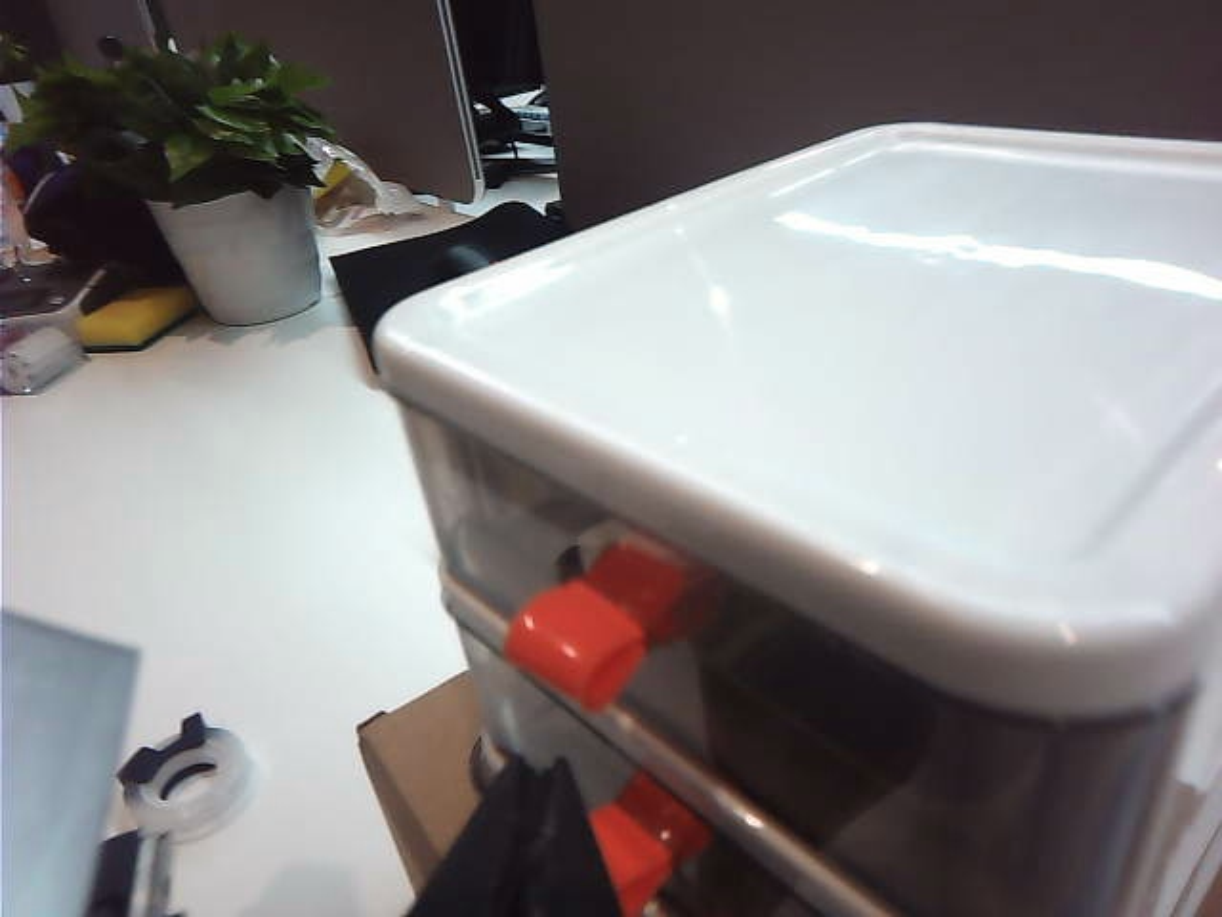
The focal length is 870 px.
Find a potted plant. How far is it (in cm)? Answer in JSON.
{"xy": [201, 132], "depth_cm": 74.1}
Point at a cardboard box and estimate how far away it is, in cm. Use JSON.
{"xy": [417, 744], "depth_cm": 27.4}
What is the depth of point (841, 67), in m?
0.631
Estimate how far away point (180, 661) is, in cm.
45.6
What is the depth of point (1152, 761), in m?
0.095
